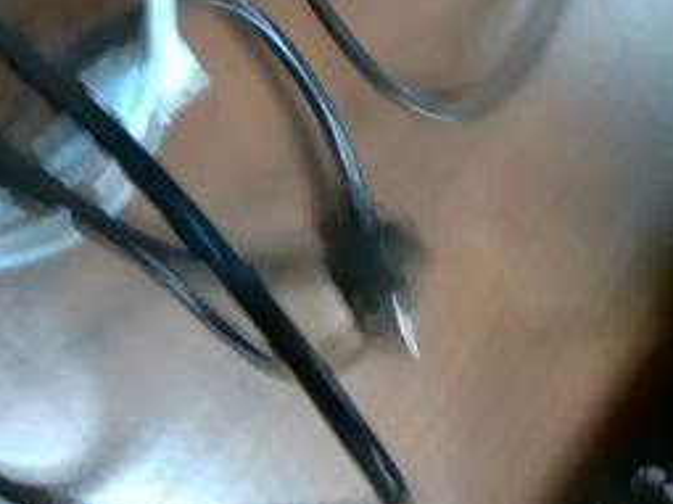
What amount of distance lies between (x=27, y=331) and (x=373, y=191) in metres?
0.091

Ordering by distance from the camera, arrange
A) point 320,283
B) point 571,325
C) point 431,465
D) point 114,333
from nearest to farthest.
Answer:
point 114,333 < point 320,283 < point 431,465 < point 571,325

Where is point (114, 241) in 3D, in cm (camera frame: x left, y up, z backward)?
(4.5, 0.2, -17.2)

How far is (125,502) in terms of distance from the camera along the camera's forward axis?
0.177 metres

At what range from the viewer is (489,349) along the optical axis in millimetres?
242

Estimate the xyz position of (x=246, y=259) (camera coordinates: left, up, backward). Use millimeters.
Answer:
(20, -2, -191)

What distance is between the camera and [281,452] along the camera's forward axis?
20.0cm

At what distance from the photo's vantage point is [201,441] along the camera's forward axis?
18.8 centimetres

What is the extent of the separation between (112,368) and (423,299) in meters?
0.086

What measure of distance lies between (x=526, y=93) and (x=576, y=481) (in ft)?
0.383

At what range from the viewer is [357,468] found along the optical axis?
0.214 metres

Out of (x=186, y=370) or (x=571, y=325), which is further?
(x=571, y=325)

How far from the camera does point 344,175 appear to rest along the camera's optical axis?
0.207 metres

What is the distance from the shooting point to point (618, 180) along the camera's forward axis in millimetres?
273

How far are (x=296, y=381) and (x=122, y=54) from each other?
84 mm

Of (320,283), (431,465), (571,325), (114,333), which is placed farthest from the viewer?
(571,325)

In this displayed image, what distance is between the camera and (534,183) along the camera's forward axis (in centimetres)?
24.9

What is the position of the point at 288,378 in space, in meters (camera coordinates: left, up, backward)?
(0.011, -0.029, -0.201)

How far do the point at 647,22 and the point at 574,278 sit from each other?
0.285 feet

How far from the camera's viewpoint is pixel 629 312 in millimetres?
279

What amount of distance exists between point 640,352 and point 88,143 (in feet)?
0.635

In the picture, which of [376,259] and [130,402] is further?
[376,259]

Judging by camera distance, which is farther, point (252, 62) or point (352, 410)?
point (352, 410)
